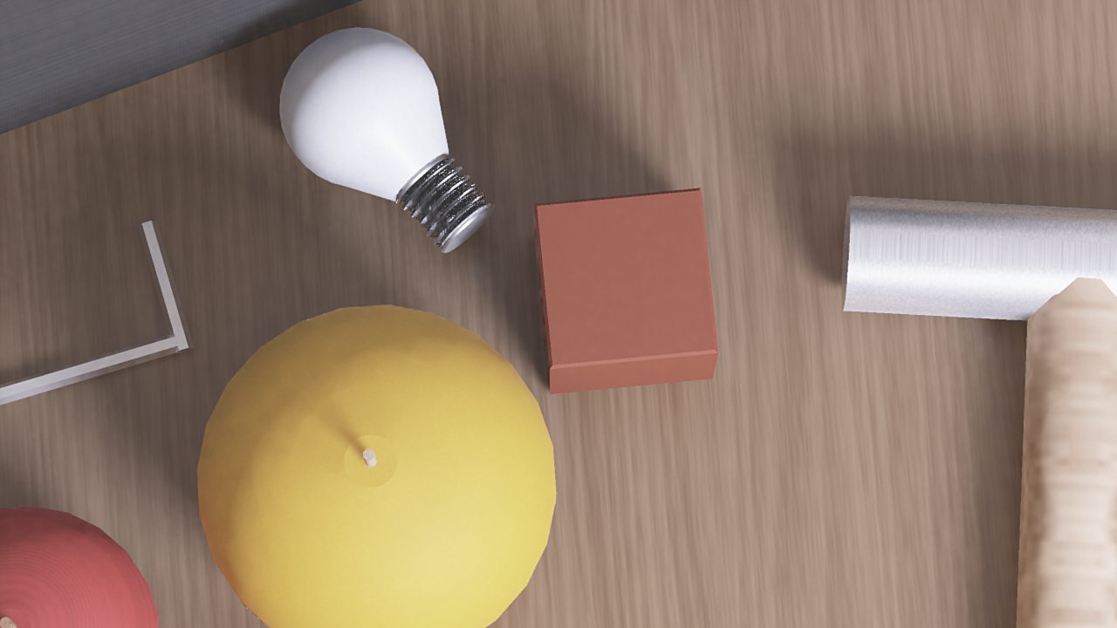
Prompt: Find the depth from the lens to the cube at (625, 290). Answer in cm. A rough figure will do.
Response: The depth of the cube at (625, 290) is 102 cm.

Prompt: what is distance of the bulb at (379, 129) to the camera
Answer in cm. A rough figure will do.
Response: Measured from the camera, the bulb at (379, 129) is 103 cm away.

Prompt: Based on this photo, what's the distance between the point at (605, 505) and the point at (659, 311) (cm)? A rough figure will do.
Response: A string stretched from the point at (605, 505) to the point at (659, 311) would measure 6 cm.

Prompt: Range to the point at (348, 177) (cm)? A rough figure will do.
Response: From where the picture was taken, the point at (348, 177) is about 104 cm away.

